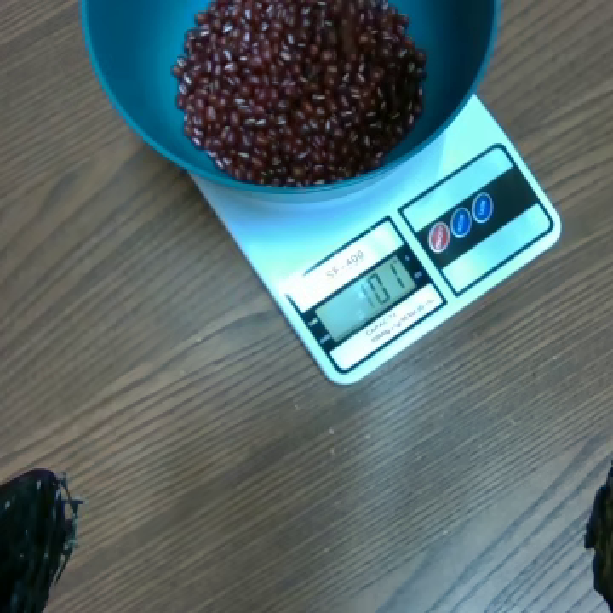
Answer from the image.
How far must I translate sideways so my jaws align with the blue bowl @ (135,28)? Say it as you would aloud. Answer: four inches to the left
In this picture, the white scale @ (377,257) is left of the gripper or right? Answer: right
